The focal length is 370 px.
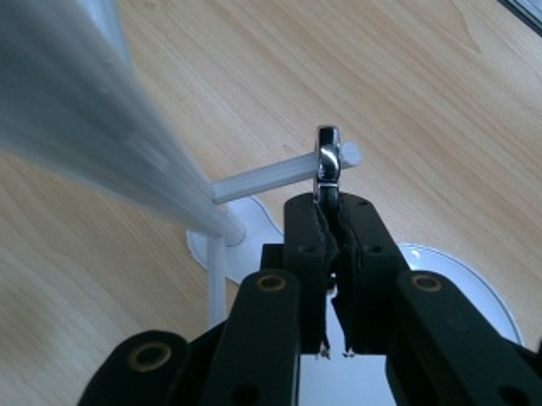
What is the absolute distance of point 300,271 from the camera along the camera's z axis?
78mm

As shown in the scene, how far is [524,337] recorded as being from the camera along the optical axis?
24.3 centimetres

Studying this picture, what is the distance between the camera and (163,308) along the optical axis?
0.26 meters

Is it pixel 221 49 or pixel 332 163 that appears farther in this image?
pixel 221 49

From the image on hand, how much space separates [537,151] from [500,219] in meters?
0.06

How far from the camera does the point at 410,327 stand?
6.2 cm

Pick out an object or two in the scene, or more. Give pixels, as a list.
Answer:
- ring [326, 161]

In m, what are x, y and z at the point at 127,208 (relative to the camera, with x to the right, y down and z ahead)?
(-0.101, 0.004, 0.268)

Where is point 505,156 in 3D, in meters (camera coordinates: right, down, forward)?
(0.176, -0.035, 0.264)

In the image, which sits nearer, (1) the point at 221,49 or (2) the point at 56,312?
(2) the point at 56,312

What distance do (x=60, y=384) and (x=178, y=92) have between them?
21.7cm

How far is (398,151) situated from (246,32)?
149 mm

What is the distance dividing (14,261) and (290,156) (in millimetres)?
206

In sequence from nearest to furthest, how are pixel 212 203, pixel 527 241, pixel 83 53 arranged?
1. pixel 83 53
2. pixel 212 203
3. pixel 527 241

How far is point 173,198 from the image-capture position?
0.305 ft

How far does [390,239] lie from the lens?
8.3 cm

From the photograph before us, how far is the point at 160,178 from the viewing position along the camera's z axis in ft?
0.26

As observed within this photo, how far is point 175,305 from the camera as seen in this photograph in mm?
255
